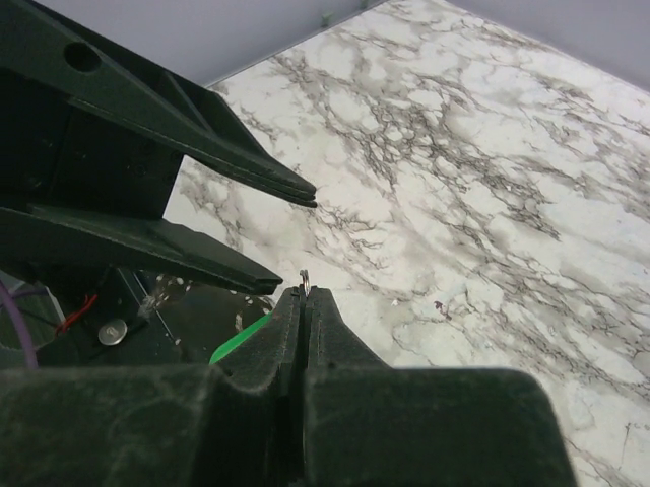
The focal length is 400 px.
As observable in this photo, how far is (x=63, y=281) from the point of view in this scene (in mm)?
420

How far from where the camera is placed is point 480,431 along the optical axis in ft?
0.097

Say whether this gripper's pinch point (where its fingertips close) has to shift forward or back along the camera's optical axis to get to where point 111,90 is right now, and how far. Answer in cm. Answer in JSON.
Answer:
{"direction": "back", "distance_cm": 3.0}

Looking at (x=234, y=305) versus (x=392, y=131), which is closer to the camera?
(x=234, y=305)

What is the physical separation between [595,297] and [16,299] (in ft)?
2.121

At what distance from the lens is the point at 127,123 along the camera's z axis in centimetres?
12.2

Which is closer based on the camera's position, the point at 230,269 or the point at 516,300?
the point at 230,269

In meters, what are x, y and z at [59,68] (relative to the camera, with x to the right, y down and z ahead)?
(-0.078, -0.052, 0.114)

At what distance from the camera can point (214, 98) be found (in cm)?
17.0

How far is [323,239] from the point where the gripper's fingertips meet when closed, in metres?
0.332

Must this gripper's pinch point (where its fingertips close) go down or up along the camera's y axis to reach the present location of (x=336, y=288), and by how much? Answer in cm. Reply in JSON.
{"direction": "down", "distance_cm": 2.7}

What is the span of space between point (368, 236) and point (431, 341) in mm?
143

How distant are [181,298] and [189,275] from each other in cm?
34.2

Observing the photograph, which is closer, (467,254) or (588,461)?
(588,461)

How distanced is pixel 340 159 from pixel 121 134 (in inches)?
16.30

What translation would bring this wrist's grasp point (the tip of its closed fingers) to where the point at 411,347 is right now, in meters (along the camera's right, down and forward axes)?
(0.090, 0.083, 0.253)

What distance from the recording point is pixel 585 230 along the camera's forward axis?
467 mm

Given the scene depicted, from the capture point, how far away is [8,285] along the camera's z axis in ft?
1.534

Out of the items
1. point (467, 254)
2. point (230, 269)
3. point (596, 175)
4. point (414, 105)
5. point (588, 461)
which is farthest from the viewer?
point (414, 105)

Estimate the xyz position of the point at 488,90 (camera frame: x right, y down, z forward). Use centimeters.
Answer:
(25.0, -24.4, 61.8)

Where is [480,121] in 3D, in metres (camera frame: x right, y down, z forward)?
(0.224, -0.184, 0.580)

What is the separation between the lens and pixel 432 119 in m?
0.588

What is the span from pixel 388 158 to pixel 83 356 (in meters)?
0.435

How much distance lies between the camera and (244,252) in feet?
1.566

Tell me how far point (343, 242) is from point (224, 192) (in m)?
0.179

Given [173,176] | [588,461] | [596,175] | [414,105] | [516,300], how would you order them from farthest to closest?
[414,105], [596,175], [516,300], [588,461], [173,176]

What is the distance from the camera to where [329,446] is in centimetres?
2.9
